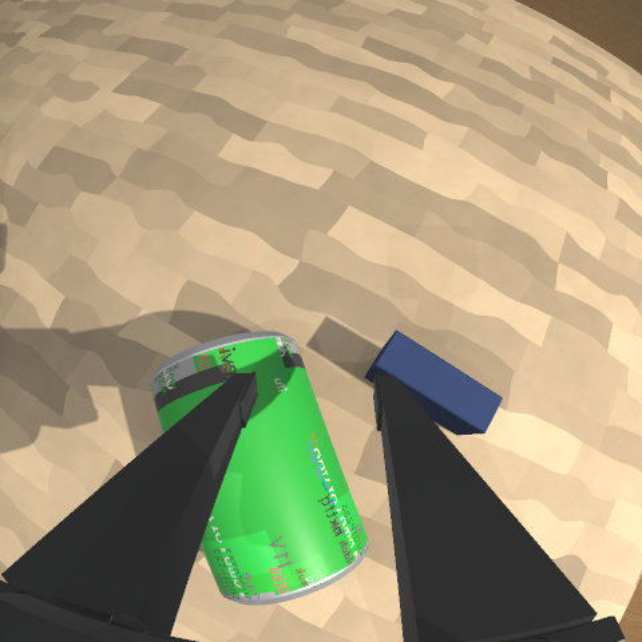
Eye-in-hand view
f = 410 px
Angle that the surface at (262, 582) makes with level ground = 14 degrees
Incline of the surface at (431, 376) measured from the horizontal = 0 degrees
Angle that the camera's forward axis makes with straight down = 16 degrees
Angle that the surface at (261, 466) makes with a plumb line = 78 degrees
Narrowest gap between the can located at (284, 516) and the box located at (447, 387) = 3.1 centimeters
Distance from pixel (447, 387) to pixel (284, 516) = 9.7 centimeters
